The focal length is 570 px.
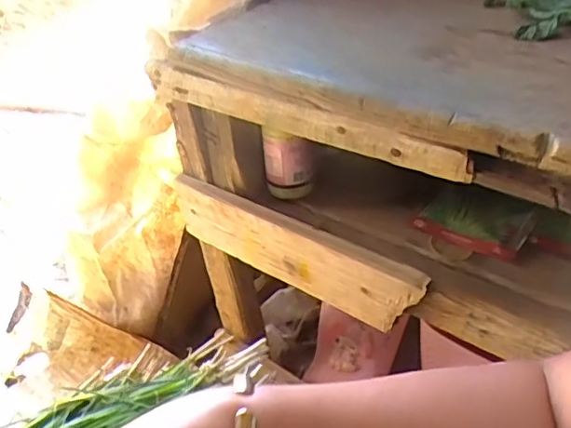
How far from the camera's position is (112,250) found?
2.972ft

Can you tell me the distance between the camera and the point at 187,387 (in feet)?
2.39

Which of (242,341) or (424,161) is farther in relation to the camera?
(242,341)

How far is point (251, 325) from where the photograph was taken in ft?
2.81

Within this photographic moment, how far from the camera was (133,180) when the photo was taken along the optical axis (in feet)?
3.07

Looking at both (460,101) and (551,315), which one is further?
(551,315)

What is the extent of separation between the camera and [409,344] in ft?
2.84

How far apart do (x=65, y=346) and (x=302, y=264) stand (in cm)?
62.9

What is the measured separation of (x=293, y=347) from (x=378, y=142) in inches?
24.88

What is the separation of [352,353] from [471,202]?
0.36 metres

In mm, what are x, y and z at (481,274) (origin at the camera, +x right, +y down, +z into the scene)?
(189, 59, 552)

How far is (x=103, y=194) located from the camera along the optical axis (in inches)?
37.76

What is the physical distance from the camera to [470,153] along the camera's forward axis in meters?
0.42

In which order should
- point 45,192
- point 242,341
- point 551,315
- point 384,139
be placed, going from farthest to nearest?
point 45,192
point 242,341
point 551,315
point 384,139

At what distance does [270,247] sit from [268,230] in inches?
1.05

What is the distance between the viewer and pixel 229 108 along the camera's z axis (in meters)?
0.56

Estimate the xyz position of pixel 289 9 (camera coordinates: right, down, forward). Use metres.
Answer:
(0.004, -0.216, 0.605)

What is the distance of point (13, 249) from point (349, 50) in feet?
3.35

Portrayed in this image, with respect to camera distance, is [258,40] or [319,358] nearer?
[258,40]

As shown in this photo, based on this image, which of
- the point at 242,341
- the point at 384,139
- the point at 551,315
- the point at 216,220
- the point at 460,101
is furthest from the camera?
the point at 242,341

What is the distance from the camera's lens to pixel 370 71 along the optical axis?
0.50 m

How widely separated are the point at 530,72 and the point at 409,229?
0.738 ft

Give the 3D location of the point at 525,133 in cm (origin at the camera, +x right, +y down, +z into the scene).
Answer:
(16.1, -5.4, 38.3)
